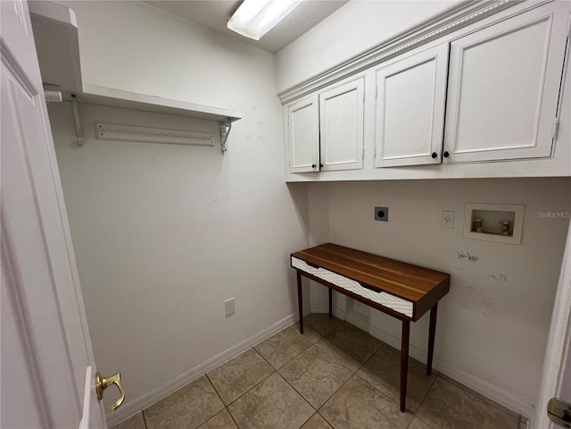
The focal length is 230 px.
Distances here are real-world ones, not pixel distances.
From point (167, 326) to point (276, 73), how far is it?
208 centimetres

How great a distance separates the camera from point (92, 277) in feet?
4.09

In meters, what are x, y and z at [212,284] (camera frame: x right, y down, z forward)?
(-0.54, 0.52, 1.70)

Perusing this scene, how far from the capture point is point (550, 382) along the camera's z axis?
59 centimetres

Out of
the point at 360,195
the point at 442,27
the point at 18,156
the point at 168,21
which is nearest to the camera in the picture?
the point at 18,156

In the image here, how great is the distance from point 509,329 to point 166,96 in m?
2.47

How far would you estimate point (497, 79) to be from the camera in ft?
3.19

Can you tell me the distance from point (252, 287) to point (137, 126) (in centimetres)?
140

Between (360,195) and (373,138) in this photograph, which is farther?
(360,195)

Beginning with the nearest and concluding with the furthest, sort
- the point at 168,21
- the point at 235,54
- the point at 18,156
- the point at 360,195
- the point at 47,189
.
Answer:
1. the point at 18,156
2. the point at 47,189
3. the point at 168,21
4. the point at 235,54
5. the point at 360,195

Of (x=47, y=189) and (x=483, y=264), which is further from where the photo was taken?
(x=483, y=264)

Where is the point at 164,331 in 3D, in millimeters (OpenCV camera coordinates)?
(-807, 777, 1515)

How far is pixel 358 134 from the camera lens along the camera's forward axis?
1.47 meters

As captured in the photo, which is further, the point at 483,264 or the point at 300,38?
the point at 300,38

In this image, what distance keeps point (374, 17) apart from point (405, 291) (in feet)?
5.03

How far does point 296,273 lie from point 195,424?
1278 mm

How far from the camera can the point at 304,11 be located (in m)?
1.40

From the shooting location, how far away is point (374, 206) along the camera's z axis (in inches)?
73.6

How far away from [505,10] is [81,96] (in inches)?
73.3

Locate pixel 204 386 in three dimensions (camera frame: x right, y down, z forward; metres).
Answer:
(-0.57, 1.21, 1.60)

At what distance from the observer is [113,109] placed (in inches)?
48.7

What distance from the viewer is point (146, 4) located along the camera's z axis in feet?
4.22

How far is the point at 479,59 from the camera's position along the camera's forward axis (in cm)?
100
